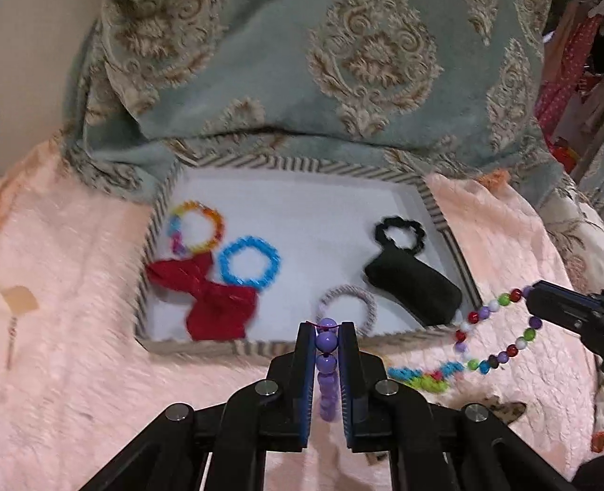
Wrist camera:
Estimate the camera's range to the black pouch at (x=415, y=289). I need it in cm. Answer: 26.7 centimetres
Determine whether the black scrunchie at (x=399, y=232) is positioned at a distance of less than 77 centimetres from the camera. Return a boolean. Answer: True
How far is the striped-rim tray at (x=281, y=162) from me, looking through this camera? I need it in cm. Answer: 34.6 centimetres
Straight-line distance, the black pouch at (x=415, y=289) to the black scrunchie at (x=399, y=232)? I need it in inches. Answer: 4.0 inches
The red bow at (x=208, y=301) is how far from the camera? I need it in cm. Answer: 22.5 centimetres
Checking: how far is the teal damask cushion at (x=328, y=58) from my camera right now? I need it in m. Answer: 0.329 metres
